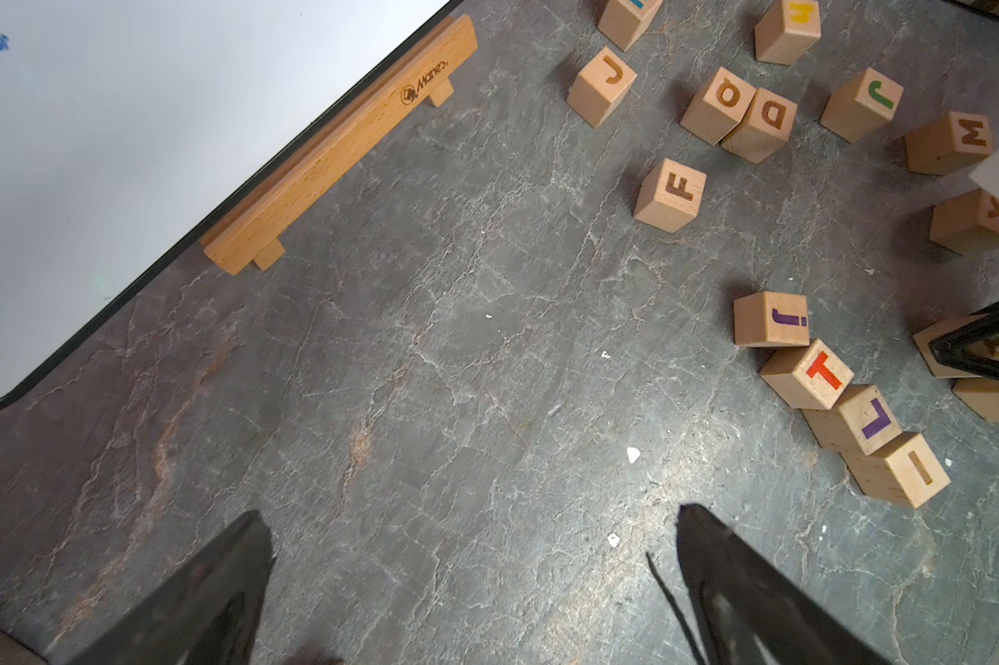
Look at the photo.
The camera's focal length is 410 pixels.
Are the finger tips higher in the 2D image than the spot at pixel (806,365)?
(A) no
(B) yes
(A) no
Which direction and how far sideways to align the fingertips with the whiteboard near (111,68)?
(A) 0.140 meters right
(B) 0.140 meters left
(B) 0.140 meters left
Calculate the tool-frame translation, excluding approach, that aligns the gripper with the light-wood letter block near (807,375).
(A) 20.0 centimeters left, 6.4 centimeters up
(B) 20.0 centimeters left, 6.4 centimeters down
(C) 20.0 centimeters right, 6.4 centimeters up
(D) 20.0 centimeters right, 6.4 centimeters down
(D) 20.0 centimeters right, 6.4 centimeters down
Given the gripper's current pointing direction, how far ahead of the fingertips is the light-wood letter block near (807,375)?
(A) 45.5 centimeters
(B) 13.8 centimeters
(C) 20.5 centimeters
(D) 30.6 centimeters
(B) 13.8 centimeters
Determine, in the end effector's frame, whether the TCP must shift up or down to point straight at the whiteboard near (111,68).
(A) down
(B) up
(B) up
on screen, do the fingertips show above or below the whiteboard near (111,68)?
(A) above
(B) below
(B) below
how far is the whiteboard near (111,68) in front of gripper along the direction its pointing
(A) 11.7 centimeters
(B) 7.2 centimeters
(A) 11.7 centimeters
